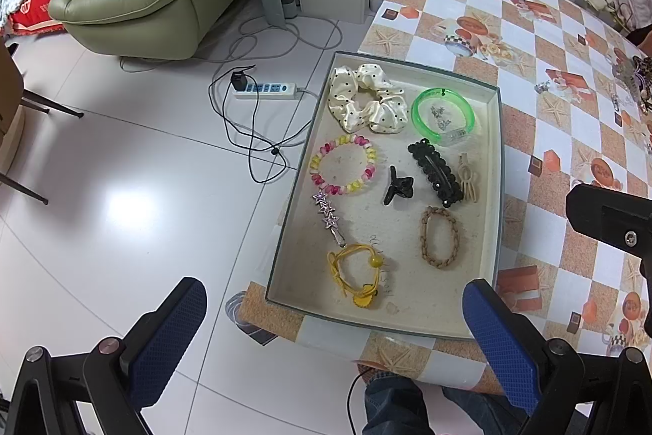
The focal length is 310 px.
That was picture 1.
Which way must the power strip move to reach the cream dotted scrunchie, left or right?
right
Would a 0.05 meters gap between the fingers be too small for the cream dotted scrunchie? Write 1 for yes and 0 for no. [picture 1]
1
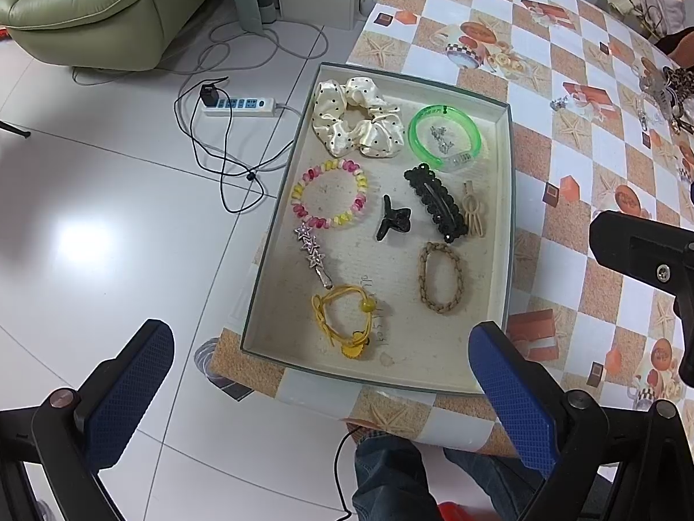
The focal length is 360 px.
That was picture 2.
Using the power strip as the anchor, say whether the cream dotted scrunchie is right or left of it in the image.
right
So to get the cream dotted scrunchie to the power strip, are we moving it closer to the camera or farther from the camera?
farther
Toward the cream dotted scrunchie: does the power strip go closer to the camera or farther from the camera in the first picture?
closer
